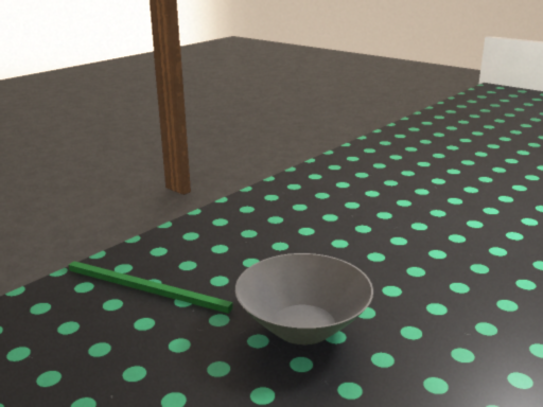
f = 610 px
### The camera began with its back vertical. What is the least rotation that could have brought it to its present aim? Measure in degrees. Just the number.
25

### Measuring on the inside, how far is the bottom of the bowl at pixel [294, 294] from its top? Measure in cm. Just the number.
4.2

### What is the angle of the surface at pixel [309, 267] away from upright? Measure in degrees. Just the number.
36

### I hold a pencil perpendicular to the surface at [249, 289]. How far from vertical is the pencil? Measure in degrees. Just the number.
53

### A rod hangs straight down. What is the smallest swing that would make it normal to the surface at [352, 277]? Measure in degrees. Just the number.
56

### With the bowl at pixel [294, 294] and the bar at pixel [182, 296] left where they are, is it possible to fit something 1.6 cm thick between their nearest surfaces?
Yes

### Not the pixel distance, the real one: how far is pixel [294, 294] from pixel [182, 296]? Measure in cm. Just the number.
11.8

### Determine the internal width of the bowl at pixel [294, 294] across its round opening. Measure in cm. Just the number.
12.8

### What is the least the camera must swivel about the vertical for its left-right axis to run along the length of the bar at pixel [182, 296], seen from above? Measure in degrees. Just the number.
25

